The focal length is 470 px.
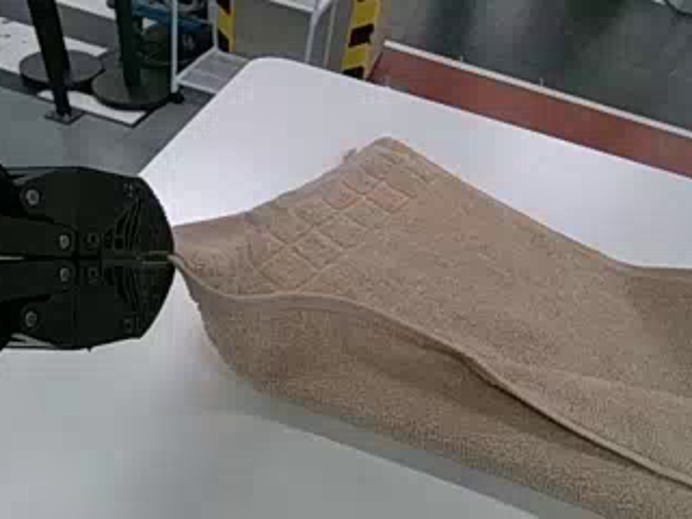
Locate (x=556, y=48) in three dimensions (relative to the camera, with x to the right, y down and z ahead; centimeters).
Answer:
(159.2, -159.8, 356.5)

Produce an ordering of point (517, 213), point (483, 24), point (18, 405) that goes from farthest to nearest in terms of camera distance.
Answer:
point (483, 24) → point (517, 213) → point (18, 405)

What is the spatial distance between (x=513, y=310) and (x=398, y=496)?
157mm

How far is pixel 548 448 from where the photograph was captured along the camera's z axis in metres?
0.254

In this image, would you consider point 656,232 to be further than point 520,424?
Yes

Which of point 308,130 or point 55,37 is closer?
point 308,130

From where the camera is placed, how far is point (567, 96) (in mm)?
2939

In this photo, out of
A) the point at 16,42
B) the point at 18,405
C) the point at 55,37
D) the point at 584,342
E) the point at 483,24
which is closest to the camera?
the point at 18,405

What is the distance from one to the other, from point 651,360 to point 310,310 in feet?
0.776

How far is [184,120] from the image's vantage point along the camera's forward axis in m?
1.884

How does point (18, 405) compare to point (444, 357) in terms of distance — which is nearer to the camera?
point (18, 405)

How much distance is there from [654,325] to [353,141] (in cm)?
28.8

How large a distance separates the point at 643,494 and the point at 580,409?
4.8cm

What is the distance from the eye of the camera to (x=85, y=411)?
0.743 ft

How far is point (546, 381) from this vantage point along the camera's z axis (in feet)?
0.916

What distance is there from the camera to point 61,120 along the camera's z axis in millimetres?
1728

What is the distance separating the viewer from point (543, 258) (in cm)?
37.1

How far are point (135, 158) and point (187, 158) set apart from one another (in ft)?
4.751

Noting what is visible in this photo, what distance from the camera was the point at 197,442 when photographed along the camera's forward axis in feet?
0.749

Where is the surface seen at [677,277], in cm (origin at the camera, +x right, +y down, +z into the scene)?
(24.3, 1.3, 34.8)

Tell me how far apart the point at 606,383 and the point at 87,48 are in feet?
8.231

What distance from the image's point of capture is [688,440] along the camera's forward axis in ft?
0.875

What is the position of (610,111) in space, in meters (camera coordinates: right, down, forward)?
(1.626, -0.912, 2.908)
